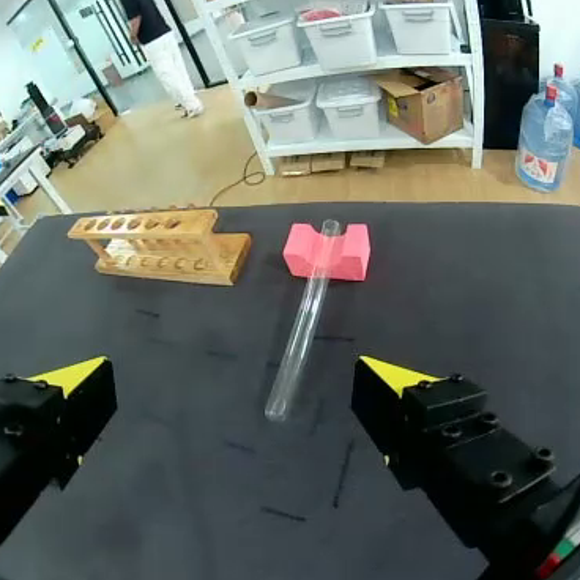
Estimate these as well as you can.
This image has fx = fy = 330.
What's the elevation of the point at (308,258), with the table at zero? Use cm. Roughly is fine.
Its height is 3 cm.
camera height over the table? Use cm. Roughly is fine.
It's 27 cm up.
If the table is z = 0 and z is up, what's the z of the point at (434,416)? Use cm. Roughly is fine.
Its height is 19 cm.
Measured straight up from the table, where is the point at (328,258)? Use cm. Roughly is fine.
Its height is 2 cm.
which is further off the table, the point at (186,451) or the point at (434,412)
It's the point at (434,412).
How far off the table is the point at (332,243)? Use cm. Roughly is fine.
Its height is 3 cm.
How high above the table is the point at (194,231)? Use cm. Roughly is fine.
Its height is 8 cm.
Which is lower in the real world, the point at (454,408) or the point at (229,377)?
It's the point at (229,377).
